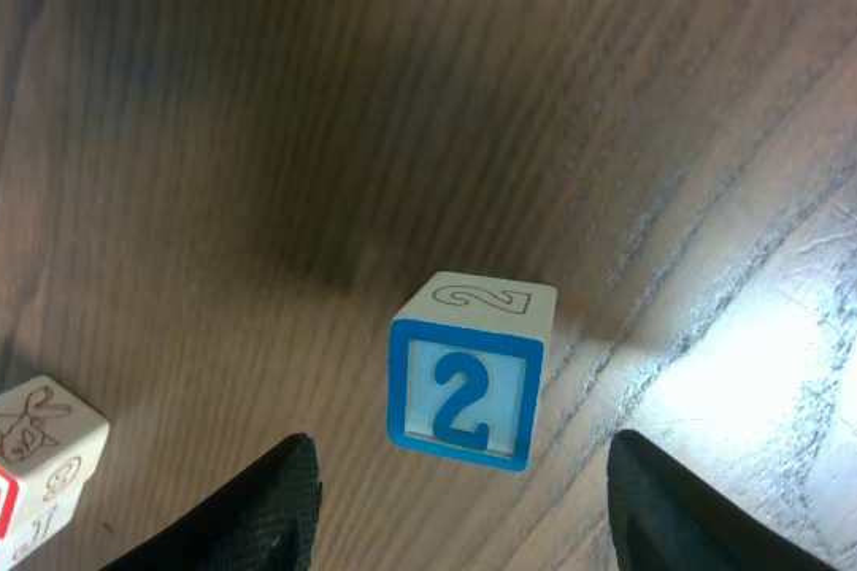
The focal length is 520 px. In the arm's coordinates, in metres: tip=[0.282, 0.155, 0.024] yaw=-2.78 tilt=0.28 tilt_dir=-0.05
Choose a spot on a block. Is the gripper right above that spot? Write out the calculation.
Block: pixel (470, 327)
Where the gripper would land: (462, 456)
Gap right in the image ≈ 0.000 m
Gap up in the image ≈ 0.027 m
Image right, in the arm's axes = (cos(yaw), sin(yaw)) = (cos(-2.78), sin(-2.78)) = (-0.935, -0.354)
Image up, in the arm's axes = (-sin(yaw), cos(yaw)) = (0.354, -0.935)
Move = gap right × image right + gap up × image up = 0.000 × (-0.935, -0.354) + 0.027 × (0.354, -0.935) = (0.010, -0.025) m
Goal = tip + move = (0.282, 0.155) + (0.010, -0.025) = (0.292, 0.130) m
Distance to move = √(0.010² + (-0.025)²) = 0.027 m
Lined up (within 0.02 m)? 0.027 ≥ 0.02, so no
